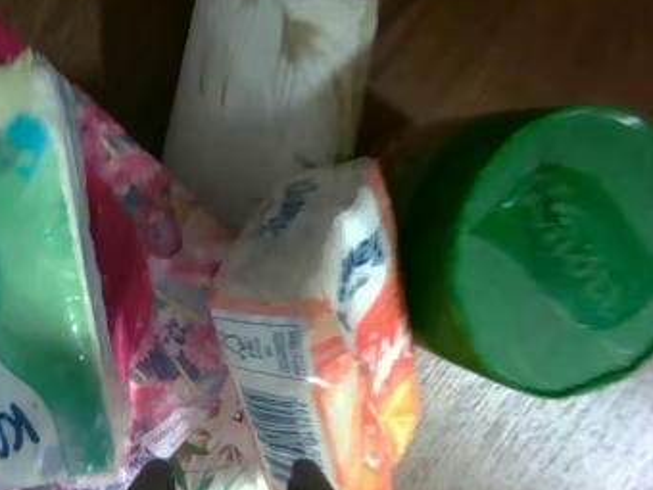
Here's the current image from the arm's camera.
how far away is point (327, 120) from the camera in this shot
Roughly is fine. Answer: 16 centimeters
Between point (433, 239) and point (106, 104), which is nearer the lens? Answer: Point (433, 239)
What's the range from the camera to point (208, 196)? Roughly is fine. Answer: 16 centimeters
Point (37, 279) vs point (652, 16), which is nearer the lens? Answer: Point (37, 279)
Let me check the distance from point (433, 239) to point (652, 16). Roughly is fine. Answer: 17 centimeters
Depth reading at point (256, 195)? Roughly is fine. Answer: 16 centimeters
